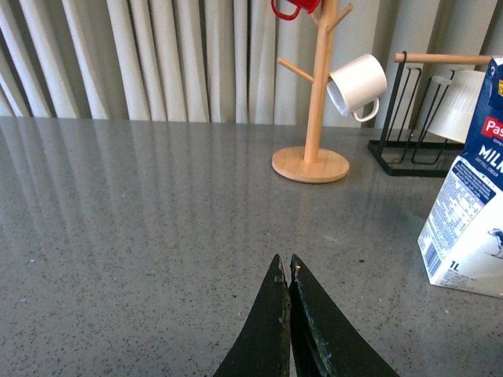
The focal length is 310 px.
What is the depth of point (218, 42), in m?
0.635
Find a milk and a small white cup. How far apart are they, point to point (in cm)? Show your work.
Milk: pixel (471, 213), depth ≈ 26.4 cm
Small white cup: pixel (357, 82), depth ≈ 44.0 cm
Difference across the image ≈ 17.6 cm
Depth difference = 44.0 − 26.4 = 17.6 cm
Total distance = √(difference across the image² + depth difference²) = √(17.6² + 17.6²) = 24.9 cm
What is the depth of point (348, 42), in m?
0.635
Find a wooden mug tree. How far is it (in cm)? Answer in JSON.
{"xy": [313, 103], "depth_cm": 46.8}
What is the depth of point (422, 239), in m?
0.341
